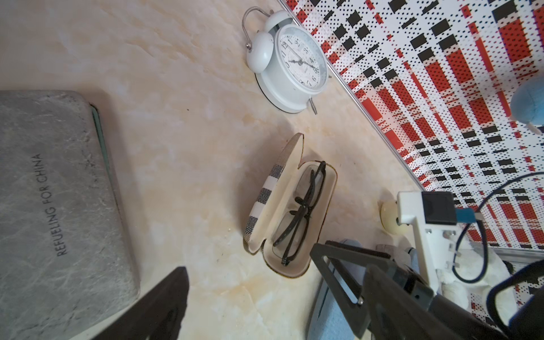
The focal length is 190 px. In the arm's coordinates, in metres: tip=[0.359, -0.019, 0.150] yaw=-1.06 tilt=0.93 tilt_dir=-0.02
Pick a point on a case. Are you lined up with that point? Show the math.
Case: at (282, 171)
Spot straight below the gripper: (201, 251)
Gap right in the image ~ 0.068 m
Gap up in the image ~ 0.081 m
Image right, in the arm's axes = (cos(yaw), sin(yaw)) = (cos(-1.06), sin(-1.06)) = (0.489, -0.872)
Image up, in the arm's axes = (-sin(yaw), cos(yaw)) = (0.872, 0.489)
Move = gap right * image right + gap up * image up = 0.068 * (0.489, -0.872) + 0.081 * (0.872, 0.489) = (0.104, -0.020) m
New position = tip + move = (0.359, -0.019) + (0.104, -0.020) = (0.463, -0.039) m
Distance to move = sqrt(0.104**2 + (-0.020)**2) = 0.106 m
Lined up (within 0.02 m)? 0.106 >= 0.02, so no
